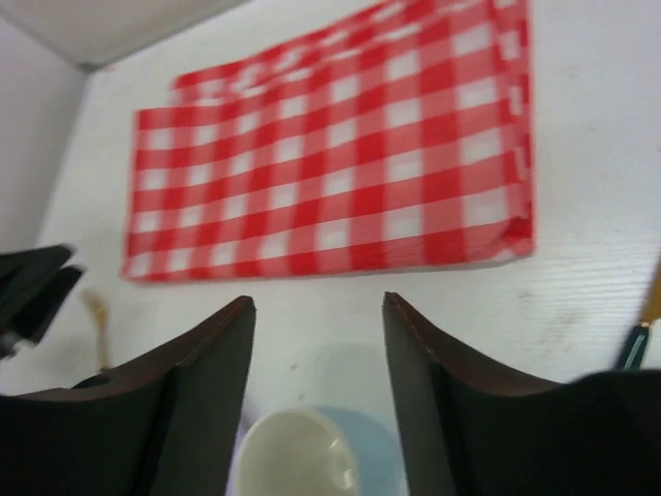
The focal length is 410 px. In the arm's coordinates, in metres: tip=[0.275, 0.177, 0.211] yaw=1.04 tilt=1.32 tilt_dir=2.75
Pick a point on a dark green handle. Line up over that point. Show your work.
Dark green handle: pixel (632, 353)
Going straight down, the gripper lands at: (449, 364)
Error right in the picture ≈ 0.113 m
Error up in the picture ≈ -0.003 m
Picture right, in the arm's axes = (cos(yaw), sin(yaw)) = (cos(1.04), sin(1.04)) = (0.506, 0.862)
Picture up, in the arm's axes = (-sin(yaw), cos(yaw)) = (-0.862, 0.506)
Move = error right * picture right + error up * picture up = 0.113 * (0.506, 0.862) + (-0.003) * (-0.862, 0.506) = (0.060, 0.096) m
New position = tip + move = (0.275, 0.177) + (0.060, 0.096) = (0.335, 0.273) m
Length of the move = sqrt(0.060^2 + 0.096^2) = 0.113 m
Lined up before moving (within 0.02 m)? 0.113 >= 0.02, so no
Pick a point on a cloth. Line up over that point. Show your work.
Cloth: pixel (364, 145)
Going straight down, the gripper lands at: (449, 364)
Error right in the picture ≈ -0.049 m
Error up in the picture ≈ 0.203 m
Picture right, in the arm's axes = (cos(yaw), sin(yaw)) = (cos(1.04), sin(1.04)) = (0.506, 0.862)
Picture up, in the arm's axes = (-sin(yaw), cos(yaw)) = (-0.862, 0.506)
Move = error right * picture right + error up * picture up = -0.049 * (0.506, 0.862) + 0.203 * (-0.862, 0.506) = (-0.200, 0.060) m
New position = tip + move = (0.275, 0.177) + (-0.200, 0.060) = (0.075, 0.237) m
Length of the move = sqrt((-0.200)^2 + 0.060^2) = 0.209 m
Lined up before moving (within 0.02 m)? 0.209 >= 0.02, so no
